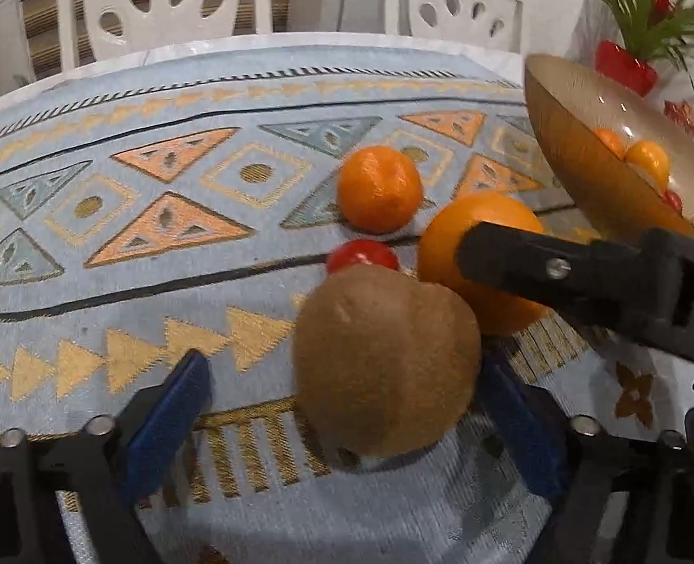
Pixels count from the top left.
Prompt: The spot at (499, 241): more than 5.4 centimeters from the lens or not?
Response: Yes

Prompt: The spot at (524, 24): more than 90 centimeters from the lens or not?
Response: No

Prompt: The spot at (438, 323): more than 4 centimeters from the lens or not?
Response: Yes

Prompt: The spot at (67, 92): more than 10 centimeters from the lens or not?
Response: Yes

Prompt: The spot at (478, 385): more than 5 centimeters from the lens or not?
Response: Yes

